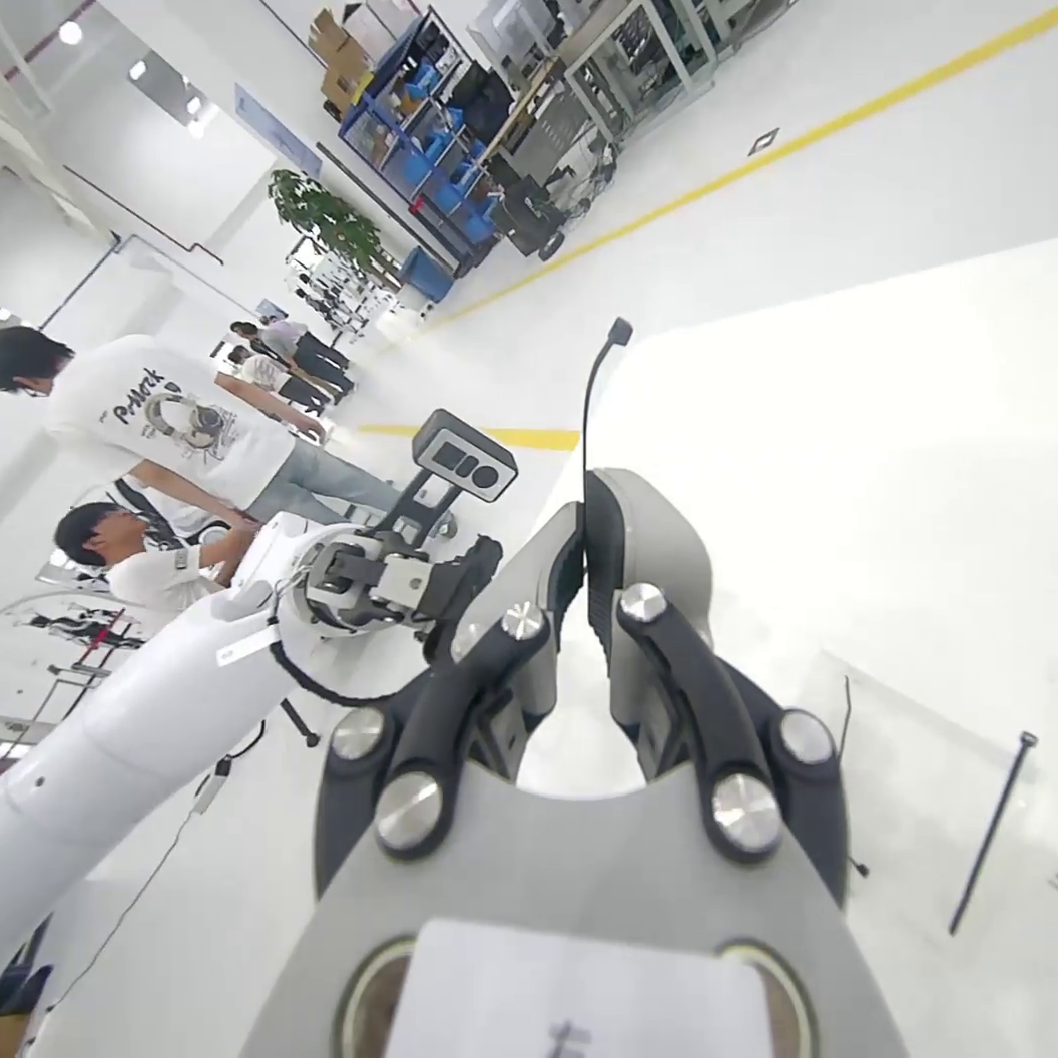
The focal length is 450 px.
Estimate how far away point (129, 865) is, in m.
2.841
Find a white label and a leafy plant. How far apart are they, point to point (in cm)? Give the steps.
White label: pixel (482, 990), depth ≈ 4.5 cm
Leafy plant: pixel (304, 203), depth ≈ 464.7 cm
Gap across the image ≈ 424.9 cm
Depth gap = 464.7 − 4.5 = 460.2 cm
Total distance = √(gap across the image² + depth gap²) = √(424.9² + 460.2²) = 626.4 cm
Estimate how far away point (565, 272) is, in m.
3.125
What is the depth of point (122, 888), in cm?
273.7
